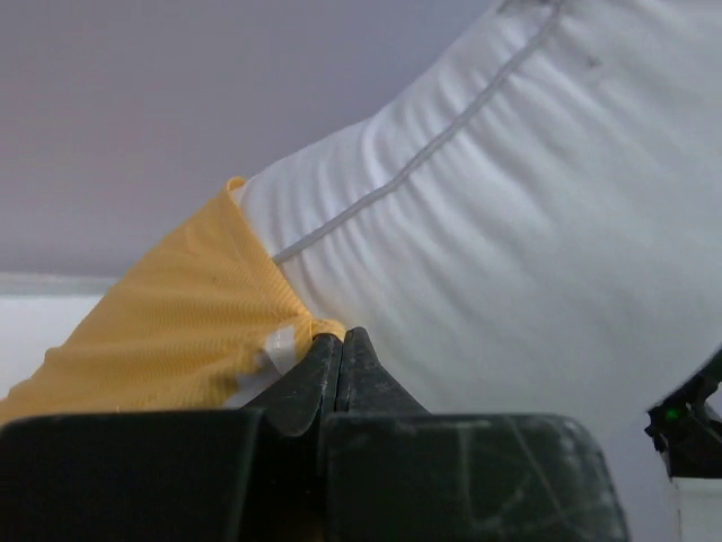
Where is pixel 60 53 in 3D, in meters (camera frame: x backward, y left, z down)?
(-0.443, 0.308, -0.225)

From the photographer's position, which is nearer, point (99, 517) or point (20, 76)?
point (99, 517)

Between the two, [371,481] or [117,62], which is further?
[117,62]

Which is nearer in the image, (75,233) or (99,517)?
(99,517)

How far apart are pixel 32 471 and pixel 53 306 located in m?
0.742

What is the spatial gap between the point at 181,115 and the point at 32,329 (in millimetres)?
352

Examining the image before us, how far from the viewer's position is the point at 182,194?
696mm

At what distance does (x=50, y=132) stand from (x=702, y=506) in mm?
786

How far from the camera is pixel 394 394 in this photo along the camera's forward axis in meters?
0.084

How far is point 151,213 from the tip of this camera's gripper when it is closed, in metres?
0.646

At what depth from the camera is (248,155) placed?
70.2 cm

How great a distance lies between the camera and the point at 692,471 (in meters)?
0.407

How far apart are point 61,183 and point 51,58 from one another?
17.4cm

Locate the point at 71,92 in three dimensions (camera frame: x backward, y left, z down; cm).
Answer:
(-47.8, 32.0, -20.1)

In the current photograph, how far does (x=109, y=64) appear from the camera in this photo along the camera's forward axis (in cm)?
47.6

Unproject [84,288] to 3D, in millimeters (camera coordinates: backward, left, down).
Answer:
(-697, 446, 19)

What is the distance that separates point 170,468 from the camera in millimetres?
32

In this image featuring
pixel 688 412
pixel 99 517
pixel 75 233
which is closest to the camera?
pixel 99 517

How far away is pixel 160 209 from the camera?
697 mm

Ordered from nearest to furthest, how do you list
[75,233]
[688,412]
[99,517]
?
[99,517] < [688,412] < [75,233]

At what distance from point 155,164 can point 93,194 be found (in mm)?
92

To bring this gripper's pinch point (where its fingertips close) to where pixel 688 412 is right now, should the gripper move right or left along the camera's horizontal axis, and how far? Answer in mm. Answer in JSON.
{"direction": "right", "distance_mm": 314}

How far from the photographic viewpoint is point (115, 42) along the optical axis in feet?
1.512

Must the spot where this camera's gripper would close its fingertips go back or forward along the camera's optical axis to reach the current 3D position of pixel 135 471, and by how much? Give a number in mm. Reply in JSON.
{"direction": "back", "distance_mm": 118}

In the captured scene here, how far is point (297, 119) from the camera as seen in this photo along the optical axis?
69.5cm

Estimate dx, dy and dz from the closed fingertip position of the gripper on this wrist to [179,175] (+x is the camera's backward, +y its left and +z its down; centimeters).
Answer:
(-51.2, 27.1, -16.7)

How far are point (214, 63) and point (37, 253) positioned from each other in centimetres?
37.8
